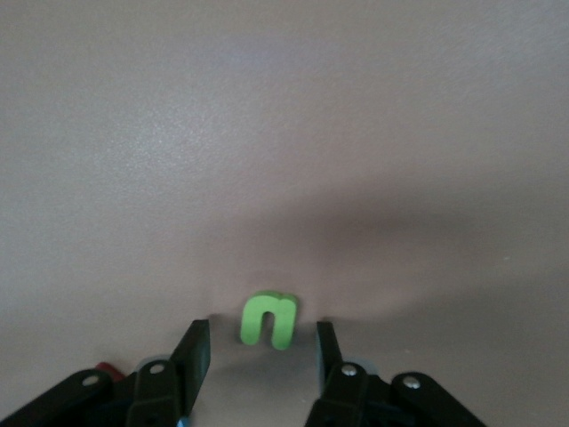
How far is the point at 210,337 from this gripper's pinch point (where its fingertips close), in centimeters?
2.6

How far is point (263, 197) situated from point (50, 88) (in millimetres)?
111

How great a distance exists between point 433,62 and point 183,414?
173mm

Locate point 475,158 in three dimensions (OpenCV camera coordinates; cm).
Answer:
(8.4, -2.5, 15.2)

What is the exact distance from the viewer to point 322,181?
0.156 m

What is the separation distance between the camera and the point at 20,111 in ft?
0.522

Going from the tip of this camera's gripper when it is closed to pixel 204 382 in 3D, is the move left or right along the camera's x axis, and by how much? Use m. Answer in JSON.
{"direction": "left", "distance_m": 0.030}

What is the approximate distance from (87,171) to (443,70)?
0.168 meters

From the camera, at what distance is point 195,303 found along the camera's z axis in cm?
16.4

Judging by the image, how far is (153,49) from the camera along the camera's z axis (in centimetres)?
15.4

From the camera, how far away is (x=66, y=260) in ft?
0.541

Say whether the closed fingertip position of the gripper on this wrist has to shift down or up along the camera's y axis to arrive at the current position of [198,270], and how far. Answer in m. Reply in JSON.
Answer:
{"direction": "up", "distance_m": 0.033}

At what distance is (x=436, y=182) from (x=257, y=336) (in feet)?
0.351

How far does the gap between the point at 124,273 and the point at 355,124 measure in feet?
0.421

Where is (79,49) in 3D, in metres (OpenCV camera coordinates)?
(-0.094, -0.075, 0.155)

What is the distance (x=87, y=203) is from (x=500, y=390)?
0.704 ft

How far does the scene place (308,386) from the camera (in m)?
0.166

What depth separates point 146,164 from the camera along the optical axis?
15.9 centimetres

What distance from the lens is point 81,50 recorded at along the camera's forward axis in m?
0.155

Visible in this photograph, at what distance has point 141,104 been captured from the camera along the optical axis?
0.513ft

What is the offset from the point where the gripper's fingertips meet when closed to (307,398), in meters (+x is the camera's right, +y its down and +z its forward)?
(0.021, 0.030, 0.002)

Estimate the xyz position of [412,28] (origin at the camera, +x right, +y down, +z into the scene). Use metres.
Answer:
(0.054, -0.081, 0.148)
